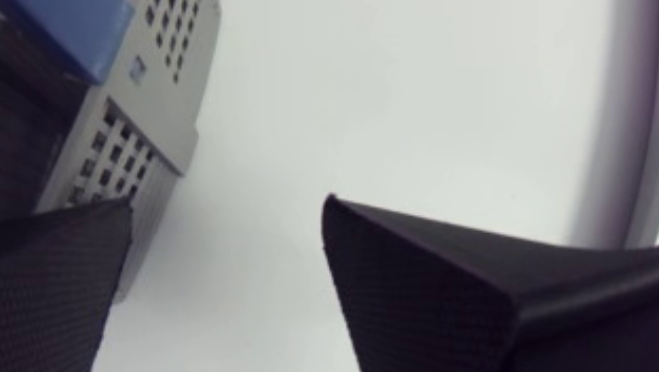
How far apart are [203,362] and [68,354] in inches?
4.67

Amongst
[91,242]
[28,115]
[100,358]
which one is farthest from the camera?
[100,358]

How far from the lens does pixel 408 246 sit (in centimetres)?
8.3

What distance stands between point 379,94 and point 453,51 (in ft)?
0.151

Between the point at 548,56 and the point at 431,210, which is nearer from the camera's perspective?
the point at 431,210

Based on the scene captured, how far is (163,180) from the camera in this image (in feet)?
0.590

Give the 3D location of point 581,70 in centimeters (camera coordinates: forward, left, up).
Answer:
(23.7, -14.3, 5.5)

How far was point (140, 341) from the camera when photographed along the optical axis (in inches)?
7.47

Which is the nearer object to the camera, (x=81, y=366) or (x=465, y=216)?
(x=81, y=366)

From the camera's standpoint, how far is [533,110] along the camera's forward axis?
0.750ft

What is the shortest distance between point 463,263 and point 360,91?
15.9 centimetres

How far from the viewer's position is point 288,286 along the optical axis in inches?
7.94

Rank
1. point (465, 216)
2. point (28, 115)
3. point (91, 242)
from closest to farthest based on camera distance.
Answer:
point (91, 242), point (28, 115), point (465, 216)

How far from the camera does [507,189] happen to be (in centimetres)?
22.1

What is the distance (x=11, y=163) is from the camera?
16.1cm

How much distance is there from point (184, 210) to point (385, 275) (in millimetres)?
130

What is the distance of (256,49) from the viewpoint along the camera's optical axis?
0.215 metres

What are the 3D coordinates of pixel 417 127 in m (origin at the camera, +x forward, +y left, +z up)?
(0.219, -0.041, 0.026)

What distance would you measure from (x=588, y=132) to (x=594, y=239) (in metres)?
0.056

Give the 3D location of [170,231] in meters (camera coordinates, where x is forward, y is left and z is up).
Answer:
(0.198, 0.067, -0.021)

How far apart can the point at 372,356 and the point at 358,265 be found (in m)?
0.021

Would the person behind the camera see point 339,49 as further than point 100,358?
Yes

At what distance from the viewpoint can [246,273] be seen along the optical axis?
20.0 centimetres
